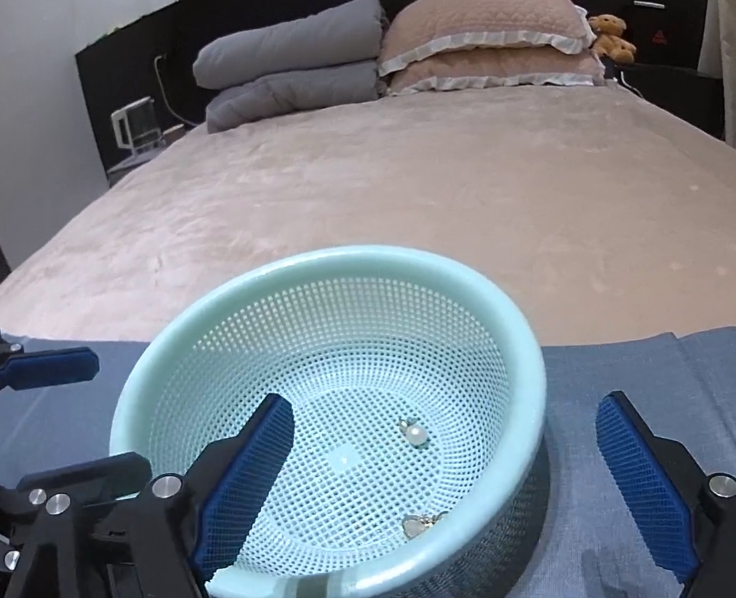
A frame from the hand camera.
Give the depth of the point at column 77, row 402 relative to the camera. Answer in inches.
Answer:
The depth is 12.3 inches.
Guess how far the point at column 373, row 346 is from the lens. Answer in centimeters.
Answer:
Close to 28.0 centimeters.
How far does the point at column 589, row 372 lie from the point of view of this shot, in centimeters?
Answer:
Its depth is about 23.6 centimeters.
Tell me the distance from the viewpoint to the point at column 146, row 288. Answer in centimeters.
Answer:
Roughly 44.7 centimeters from the viewpoint.
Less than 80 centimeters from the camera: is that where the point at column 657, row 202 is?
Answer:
yes
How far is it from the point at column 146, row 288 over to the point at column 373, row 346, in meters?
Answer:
About 0.312 meters.
